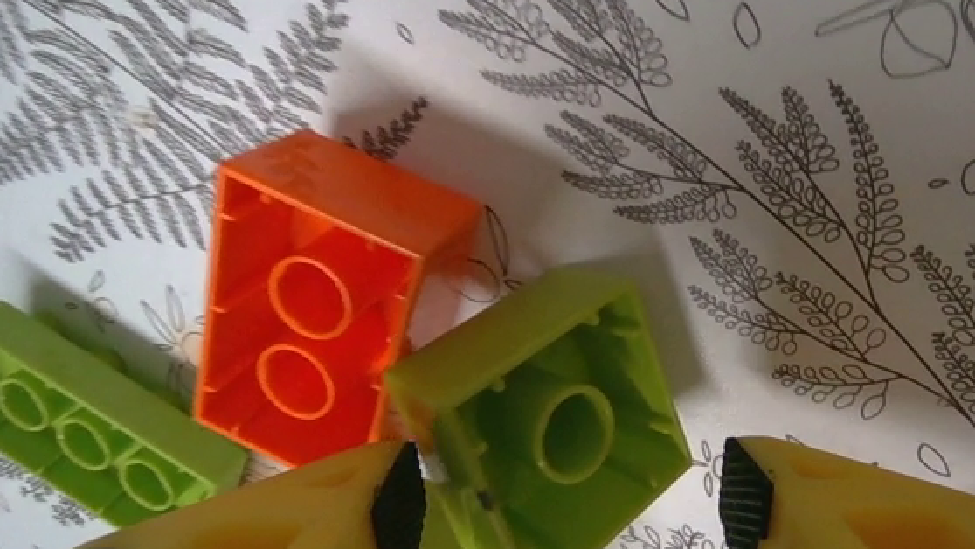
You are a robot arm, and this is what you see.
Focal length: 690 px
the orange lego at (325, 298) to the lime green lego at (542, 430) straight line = 3.8 centimeters.
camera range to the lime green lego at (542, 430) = 8.7 centimeters.
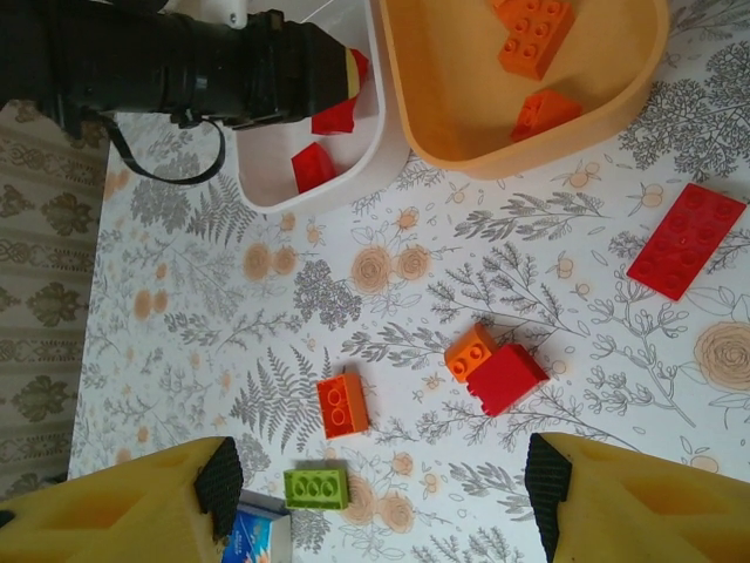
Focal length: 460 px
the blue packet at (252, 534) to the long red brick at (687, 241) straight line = 40.7 centimeters.
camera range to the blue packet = 40.4 centimeters.
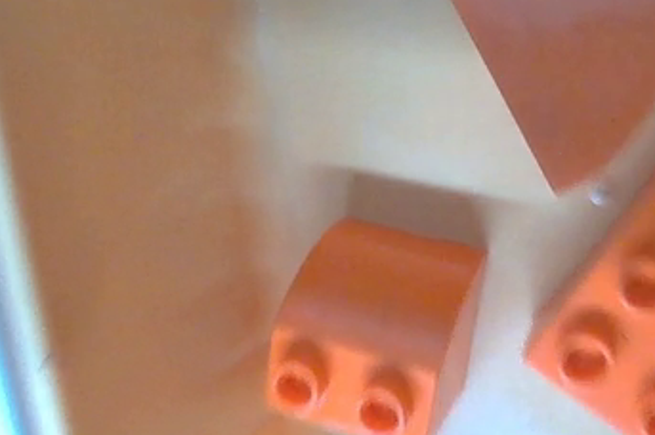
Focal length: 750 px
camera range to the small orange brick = 13.1 centimeters.
